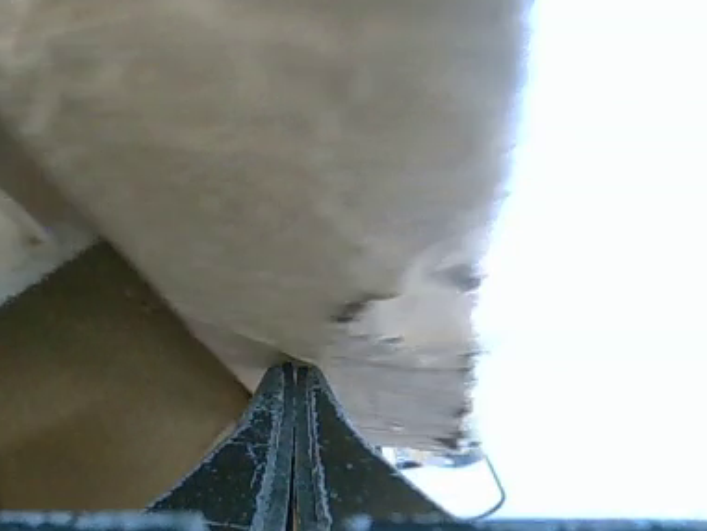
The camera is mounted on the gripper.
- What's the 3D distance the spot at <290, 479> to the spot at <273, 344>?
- 0.05 m
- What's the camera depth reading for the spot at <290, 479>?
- 0.09 m
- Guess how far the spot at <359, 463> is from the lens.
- 0.09 m
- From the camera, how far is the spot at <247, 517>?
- 0.07 m
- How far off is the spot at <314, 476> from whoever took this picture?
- 0.09 m
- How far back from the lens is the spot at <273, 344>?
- 0.14 m
